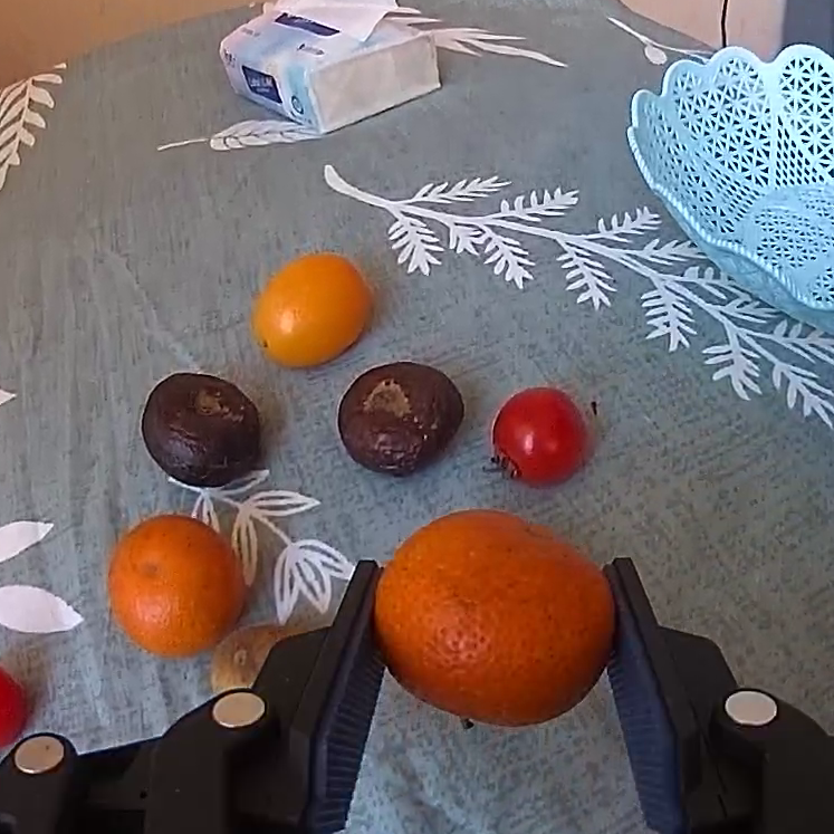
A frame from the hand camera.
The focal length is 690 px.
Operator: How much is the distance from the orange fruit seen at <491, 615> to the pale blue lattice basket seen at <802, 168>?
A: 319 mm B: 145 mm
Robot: A
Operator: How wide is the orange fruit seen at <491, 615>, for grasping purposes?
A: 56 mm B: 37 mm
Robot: B
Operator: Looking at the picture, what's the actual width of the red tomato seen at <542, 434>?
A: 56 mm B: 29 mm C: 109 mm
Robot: B
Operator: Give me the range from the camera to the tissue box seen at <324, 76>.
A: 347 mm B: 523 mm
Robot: A
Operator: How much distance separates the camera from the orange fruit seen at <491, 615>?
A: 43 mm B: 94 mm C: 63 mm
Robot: B
